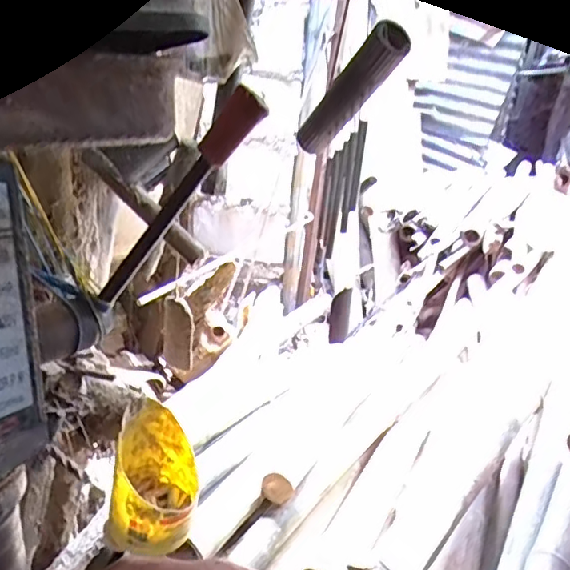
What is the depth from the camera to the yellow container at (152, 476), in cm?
60.1
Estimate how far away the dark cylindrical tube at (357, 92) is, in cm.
56.4
